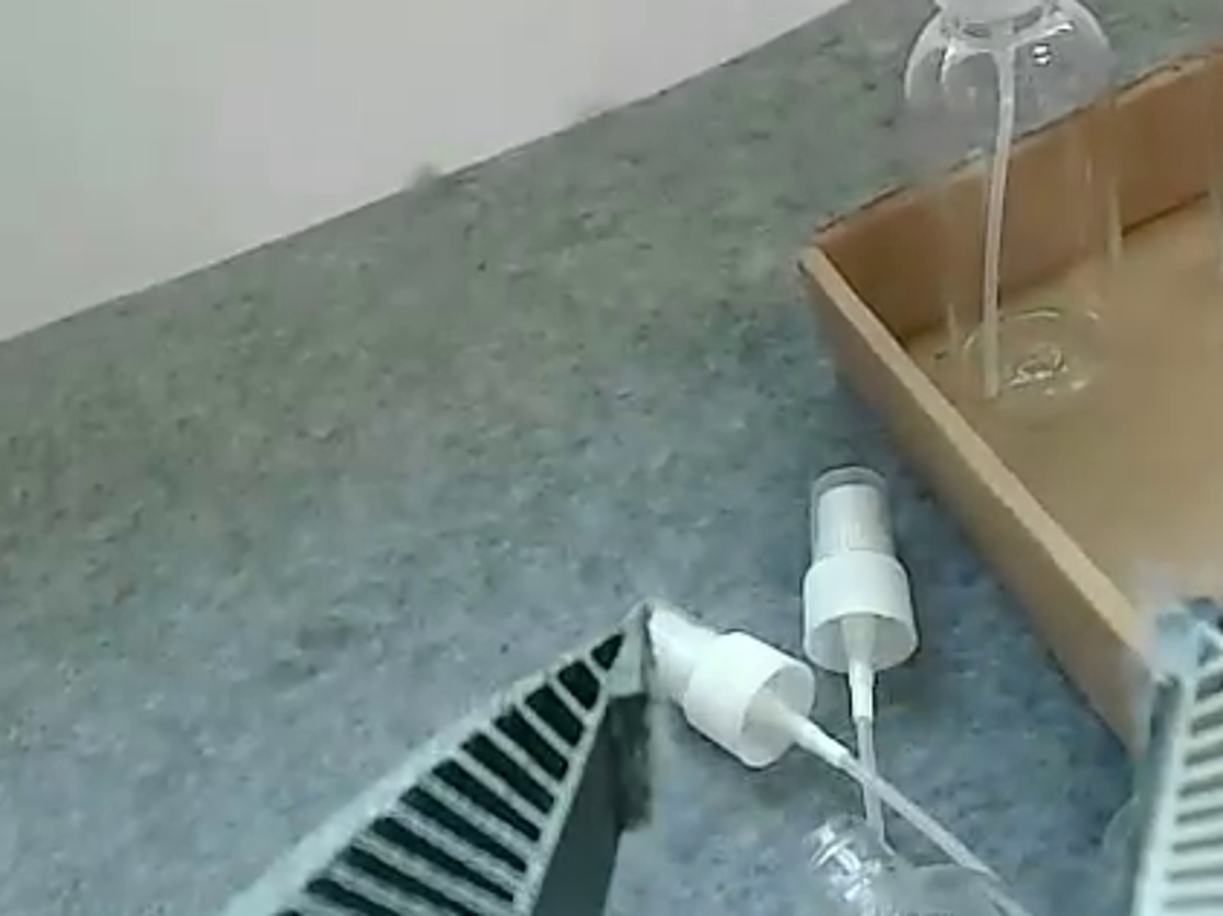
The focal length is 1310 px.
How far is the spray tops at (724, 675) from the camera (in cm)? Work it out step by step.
Real size ≈ 2.1 cm
Endpoints: (698, 728), (745, 635)
Size in pixels = √((745 − 698)² + (728 − 635)²) = 104 px
Distance from the camera = focal length × real size ÷ size in pixels = 1310 × 2.1 ÷ 104 = 26.5 cm
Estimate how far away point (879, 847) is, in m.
0.248
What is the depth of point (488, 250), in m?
0.427
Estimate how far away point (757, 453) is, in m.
0.329
